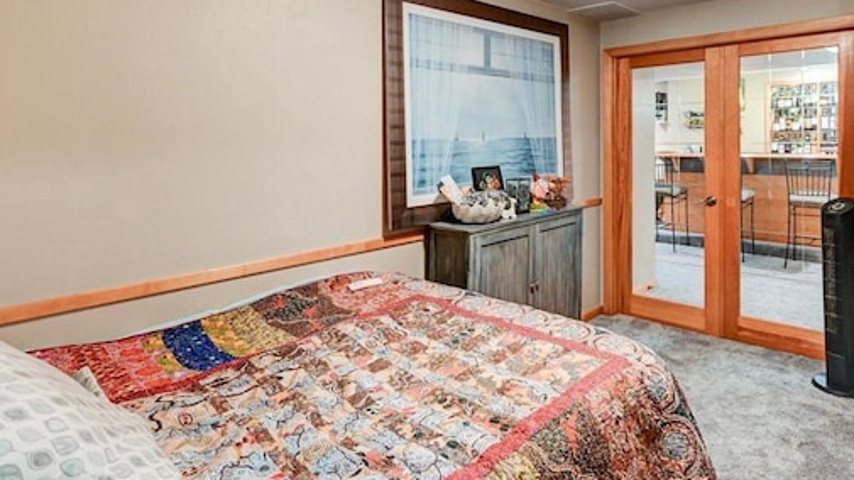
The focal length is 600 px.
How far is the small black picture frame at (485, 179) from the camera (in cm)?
375.7
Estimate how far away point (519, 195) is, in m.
3.906
